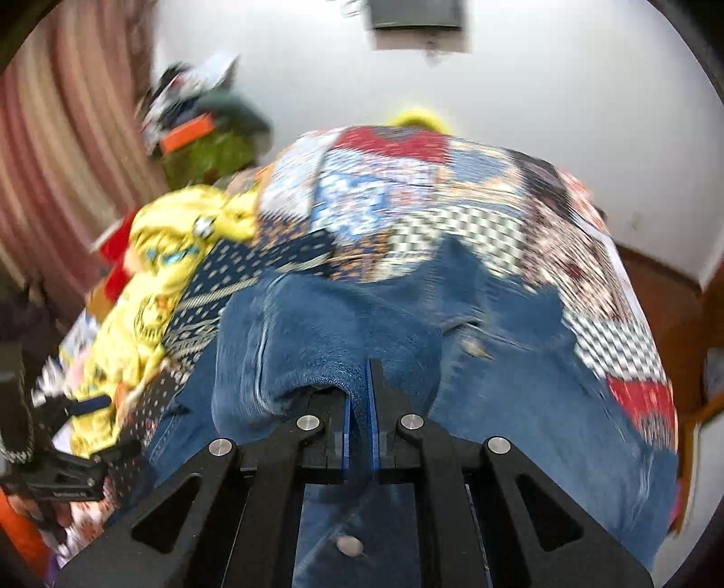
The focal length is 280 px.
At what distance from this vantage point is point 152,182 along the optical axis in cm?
113.3

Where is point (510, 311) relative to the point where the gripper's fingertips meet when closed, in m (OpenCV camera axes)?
(0.159, -0.025, 0.125)

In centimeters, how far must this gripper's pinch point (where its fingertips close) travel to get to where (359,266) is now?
29.3

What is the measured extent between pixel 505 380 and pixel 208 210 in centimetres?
52.4

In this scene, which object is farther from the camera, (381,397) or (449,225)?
(449,225)

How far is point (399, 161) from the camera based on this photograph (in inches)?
19.94

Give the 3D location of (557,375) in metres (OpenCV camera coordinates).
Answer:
(0.195, 0.072, 0.208)

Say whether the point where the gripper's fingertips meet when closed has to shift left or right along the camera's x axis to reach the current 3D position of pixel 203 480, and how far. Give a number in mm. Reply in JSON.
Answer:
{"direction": "left", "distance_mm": 38}

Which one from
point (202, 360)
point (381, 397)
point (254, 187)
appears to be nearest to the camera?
point (381, 397)

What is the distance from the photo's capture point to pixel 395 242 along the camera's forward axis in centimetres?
39.8

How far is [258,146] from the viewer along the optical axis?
142.9cm

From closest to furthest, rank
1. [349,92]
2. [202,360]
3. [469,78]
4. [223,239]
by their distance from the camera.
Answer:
[202,360]
[223,239]
[469,78]
[349,92]

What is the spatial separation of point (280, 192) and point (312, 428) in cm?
50.9

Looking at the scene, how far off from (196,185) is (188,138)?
0.907 ft

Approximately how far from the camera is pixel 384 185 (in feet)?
1.624

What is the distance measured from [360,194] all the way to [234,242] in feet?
0.810

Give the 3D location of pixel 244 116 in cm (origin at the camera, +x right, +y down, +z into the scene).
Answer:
(-56.3, -93.9, 112.0)

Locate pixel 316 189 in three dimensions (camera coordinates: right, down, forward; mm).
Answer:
(-73, -212, 499)

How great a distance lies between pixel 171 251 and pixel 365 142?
0.447 m

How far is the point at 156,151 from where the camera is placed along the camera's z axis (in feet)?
3.551

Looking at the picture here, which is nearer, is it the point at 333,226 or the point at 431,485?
the point at 431,485

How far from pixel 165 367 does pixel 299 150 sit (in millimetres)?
499

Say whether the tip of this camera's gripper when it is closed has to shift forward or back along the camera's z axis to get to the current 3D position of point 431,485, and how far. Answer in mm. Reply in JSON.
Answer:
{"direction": "back", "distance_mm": 78}

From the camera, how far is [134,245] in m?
0.412

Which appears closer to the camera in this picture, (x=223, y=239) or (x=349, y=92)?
(x=223, y=239)

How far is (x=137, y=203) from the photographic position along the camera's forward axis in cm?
111.2

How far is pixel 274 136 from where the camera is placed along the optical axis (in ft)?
4.434
